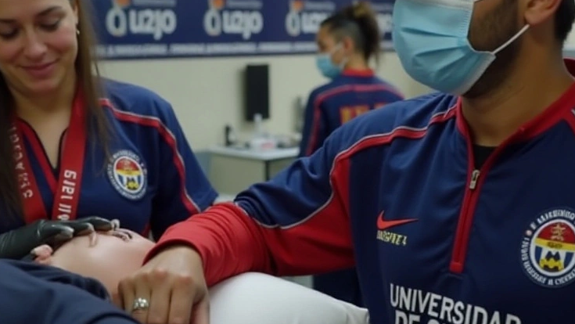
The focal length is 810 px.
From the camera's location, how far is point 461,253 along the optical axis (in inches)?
43.9

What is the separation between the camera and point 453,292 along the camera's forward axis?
3.64 ft

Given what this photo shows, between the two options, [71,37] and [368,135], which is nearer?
[368,135]

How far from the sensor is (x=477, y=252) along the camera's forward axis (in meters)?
1.10

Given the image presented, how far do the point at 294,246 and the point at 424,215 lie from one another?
11.3 inches

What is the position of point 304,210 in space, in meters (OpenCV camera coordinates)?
(0.03, 0.08, 1.36)

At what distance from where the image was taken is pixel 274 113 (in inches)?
234

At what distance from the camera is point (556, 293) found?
104cm

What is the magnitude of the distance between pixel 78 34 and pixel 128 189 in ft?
1.12

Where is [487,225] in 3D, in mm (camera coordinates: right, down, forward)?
(269, 85, 1108)

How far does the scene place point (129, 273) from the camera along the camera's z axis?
4.13 feet

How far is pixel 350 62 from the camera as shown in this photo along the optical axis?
3.80 m

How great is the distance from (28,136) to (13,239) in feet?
0.92

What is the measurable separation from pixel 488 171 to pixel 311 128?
2.63 metres

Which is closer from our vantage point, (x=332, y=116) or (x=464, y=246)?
(x=464, y=246)

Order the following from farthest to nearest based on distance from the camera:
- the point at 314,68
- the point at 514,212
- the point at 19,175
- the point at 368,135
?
the point at 314,68 → the point at 19,175 → the point at 368,135 → the point at 514,212

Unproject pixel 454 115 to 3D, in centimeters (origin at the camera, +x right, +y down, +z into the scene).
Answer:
(25, -7, 124)

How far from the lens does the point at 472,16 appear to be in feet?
3.75

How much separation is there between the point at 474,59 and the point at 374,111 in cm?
25

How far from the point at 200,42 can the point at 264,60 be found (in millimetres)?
633

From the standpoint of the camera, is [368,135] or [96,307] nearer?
[96,307]

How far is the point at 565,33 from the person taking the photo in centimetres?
119

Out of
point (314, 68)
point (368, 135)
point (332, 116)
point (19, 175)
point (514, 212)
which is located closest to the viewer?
point (514, 212)
